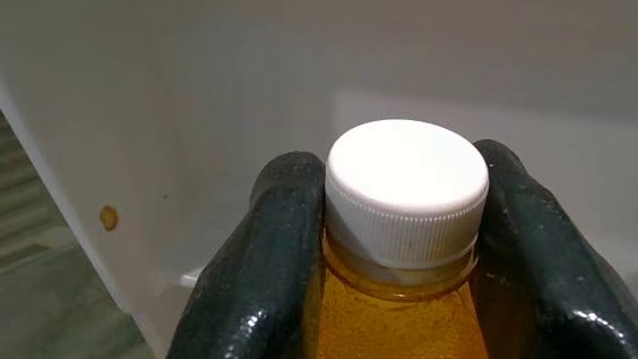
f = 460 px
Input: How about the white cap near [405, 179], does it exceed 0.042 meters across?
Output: no
